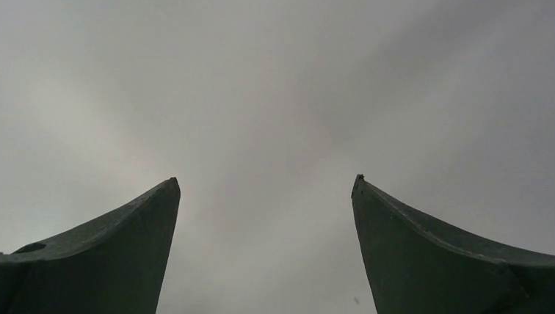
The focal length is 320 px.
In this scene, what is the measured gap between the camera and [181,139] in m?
0.269

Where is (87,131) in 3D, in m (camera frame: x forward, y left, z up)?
(0.272, 0.167, 0.022)

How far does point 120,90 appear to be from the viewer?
266 mm

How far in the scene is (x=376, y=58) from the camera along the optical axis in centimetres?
25.4

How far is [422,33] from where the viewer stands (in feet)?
0.819

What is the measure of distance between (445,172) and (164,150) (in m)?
0.236

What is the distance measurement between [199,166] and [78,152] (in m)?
0.110

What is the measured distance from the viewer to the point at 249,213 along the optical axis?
27.4 centimetres

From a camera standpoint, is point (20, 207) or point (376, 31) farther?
point (20, 207)

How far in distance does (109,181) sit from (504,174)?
0.335 m

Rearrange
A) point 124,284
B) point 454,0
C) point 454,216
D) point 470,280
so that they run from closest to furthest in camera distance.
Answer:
point 470,280, point 124,284, point 454,0, point 454,216

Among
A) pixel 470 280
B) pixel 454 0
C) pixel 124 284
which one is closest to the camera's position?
pixel 470 280

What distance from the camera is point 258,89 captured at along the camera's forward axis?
0.856ft

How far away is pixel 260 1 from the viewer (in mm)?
252

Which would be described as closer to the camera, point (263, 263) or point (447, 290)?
point (447, 290)

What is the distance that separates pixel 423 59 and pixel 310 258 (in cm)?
18.9

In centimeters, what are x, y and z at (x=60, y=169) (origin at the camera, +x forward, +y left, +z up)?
(27.7, 19.5, -1.2)

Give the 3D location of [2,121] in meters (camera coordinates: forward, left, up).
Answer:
(0.274, 0.247, 0.032)

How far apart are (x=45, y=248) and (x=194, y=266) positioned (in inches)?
8.88

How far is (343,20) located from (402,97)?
0.255 feet

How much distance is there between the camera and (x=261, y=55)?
257 millimetres

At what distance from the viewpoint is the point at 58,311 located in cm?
6.3

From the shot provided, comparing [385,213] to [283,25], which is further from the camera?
[283,25]
